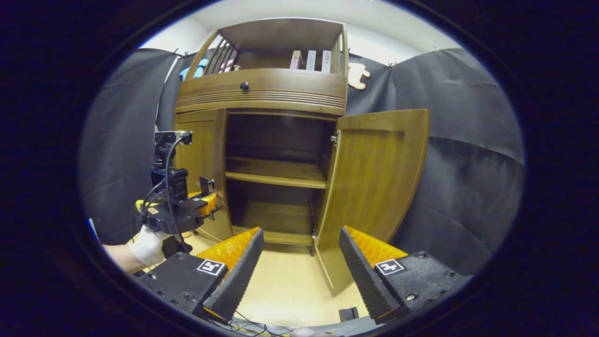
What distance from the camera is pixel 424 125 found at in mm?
117

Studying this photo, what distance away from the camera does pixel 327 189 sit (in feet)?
1.498

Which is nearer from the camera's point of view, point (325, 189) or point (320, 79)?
point (320, 79)

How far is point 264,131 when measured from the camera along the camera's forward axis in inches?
29.60

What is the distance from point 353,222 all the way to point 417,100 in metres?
0.988

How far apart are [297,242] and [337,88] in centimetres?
62.3

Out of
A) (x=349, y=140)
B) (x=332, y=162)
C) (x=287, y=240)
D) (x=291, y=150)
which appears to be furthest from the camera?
(x=291, y=150)

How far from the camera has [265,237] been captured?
21.06 inches

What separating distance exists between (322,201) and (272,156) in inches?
16.74

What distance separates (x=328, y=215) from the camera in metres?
0.447

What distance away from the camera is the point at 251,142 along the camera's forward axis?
0.765 metres

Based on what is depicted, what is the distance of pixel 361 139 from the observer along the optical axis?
27.0 cm

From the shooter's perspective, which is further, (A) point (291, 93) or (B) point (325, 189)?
(B) point (325, 189)

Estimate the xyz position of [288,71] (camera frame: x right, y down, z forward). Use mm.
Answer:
(-33, -323, 334)

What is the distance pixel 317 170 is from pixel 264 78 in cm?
44.4

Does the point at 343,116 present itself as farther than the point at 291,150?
No

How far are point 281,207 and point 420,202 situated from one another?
0.844m

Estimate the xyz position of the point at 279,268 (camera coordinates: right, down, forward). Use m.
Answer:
(-0.082, 0.417, 0.460)

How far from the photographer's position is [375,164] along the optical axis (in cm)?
22.4

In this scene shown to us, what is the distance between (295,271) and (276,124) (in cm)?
77.6

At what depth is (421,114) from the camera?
117 millimetres

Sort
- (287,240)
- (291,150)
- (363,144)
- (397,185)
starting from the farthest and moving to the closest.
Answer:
(291,150), (287,240), (363,144), (397,185)

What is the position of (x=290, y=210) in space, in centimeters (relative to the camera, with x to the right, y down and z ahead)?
(-5.2, 23.2, 77.8)
